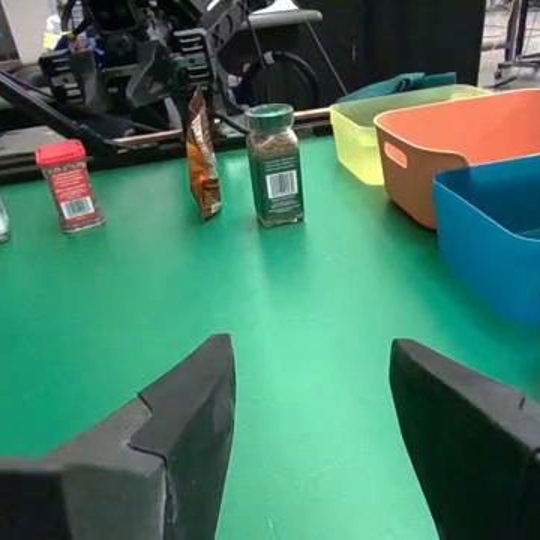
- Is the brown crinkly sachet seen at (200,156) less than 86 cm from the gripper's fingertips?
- yes
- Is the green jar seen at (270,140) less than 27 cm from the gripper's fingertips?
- no
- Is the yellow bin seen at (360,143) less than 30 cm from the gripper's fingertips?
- no
